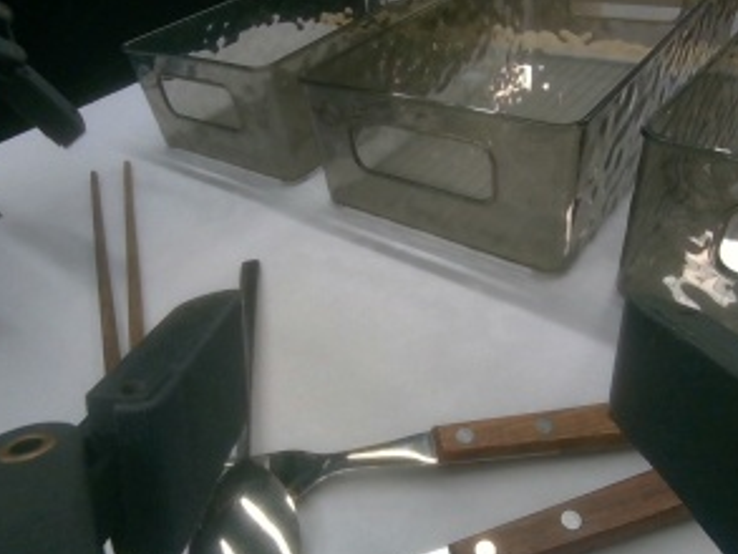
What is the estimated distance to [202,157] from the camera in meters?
0.41

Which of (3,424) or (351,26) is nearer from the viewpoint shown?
(3,424)

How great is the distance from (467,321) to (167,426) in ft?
0.61

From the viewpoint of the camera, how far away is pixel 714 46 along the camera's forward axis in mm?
329

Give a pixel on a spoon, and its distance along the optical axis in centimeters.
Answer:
(527, 436), 18.1 centimeters

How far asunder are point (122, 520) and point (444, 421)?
15.0 cm

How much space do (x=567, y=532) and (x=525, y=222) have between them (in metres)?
0.13

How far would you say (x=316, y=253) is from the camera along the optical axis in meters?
0.30

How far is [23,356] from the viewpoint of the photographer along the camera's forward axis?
10.66 inches

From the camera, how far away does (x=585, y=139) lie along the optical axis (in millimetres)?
210

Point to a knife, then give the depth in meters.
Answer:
[552,525], 0.160 meters

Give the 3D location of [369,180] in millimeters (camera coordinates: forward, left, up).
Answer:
(298, 0, 52)

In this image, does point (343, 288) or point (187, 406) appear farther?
point (343, 288)

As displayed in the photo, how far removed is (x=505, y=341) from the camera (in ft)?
0.76

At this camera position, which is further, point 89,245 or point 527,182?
point 89,245

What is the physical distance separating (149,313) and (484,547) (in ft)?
0.66

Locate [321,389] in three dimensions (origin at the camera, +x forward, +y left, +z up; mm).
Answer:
(227, 20, -46)

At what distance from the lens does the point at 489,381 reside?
216 millimetres

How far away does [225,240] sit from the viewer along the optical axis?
0.32 meters

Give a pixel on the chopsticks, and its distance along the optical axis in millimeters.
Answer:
(132, 273), 308 millimeters
